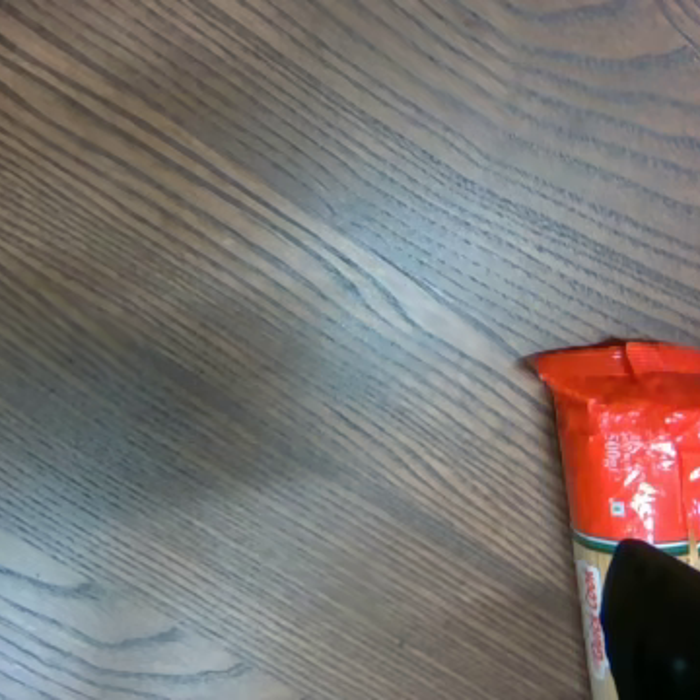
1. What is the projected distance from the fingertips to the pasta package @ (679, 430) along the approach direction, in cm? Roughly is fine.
Around 12 centimetres to go.
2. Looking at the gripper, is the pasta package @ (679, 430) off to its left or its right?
Right, I think.
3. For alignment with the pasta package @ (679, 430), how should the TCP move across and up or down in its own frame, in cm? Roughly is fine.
It's 15 centimetres right and 5 centimetres down in the gripper's frame.
